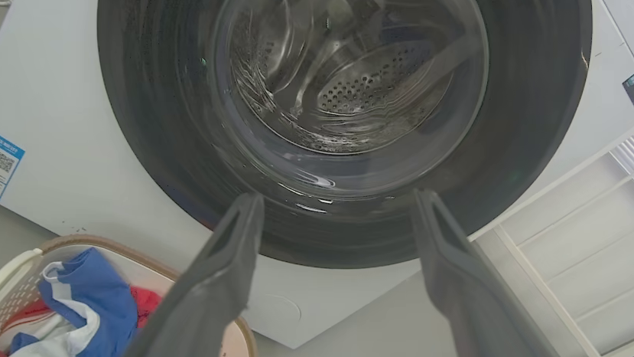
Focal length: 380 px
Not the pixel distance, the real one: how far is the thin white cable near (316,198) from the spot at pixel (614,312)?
Not visible.
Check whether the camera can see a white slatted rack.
Yep.
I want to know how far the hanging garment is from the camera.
Not in frame.
